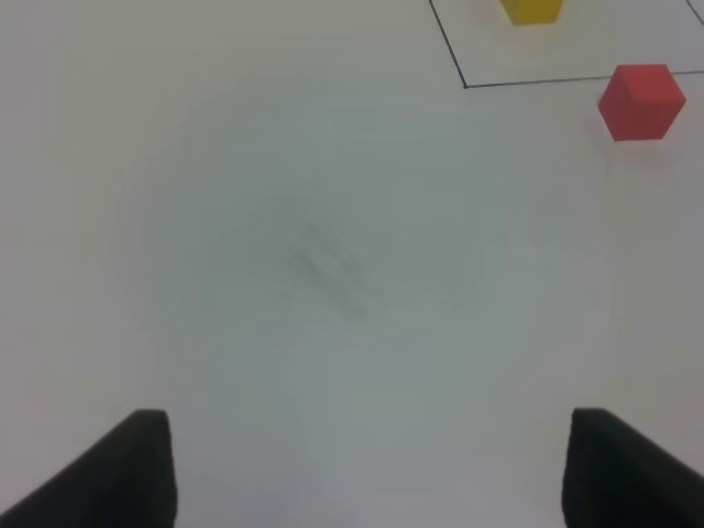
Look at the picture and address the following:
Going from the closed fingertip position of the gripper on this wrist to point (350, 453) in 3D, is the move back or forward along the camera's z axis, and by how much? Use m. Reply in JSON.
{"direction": "forward", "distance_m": 0.199}

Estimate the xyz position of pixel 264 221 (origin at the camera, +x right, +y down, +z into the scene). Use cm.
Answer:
(-5.5, -2.7, 39.4)

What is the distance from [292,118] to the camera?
17.40 inches

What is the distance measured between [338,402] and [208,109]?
21.8 centimetres

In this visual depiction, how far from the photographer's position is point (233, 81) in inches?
17.92

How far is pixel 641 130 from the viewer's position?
0.453m

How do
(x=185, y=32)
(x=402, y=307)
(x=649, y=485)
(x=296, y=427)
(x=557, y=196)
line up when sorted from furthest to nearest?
(x=185, y=32) → (x=557, y=196) → (x=402, y=307) → (x=296, y=427) → (x=649, y=485)

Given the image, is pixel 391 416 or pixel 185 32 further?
pixel 185 32

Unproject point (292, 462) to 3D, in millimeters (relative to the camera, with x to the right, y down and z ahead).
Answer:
(-31, 92, 317)

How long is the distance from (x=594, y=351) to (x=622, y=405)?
0.104ft

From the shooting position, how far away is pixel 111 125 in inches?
16.65

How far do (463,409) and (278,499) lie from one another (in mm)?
102

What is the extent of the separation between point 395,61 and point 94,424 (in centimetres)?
31.6

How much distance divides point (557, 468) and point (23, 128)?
408 millimetres

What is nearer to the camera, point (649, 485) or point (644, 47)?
point (649, 485)

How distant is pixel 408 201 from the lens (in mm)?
413

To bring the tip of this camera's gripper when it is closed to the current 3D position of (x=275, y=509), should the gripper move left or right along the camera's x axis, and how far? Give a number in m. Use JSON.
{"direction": "left", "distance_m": 0.041}

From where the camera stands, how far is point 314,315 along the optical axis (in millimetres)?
362

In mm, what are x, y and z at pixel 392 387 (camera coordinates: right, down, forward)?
(18, 62, 344)

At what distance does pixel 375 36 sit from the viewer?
1.624 ft

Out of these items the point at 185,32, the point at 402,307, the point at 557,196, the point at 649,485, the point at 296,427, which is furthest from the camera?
the point at 185,32

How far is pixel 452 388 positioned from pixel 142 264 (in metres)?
0.182

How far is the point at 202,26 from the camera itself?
1.584ft

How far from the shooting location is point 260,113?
1.447ft

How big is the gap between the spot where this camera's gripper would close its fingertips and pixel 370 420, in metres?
0.214

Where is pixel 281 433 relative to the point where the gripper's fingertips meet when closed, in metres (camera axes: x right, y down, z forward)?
(-0.041, 0.050, 0.201)
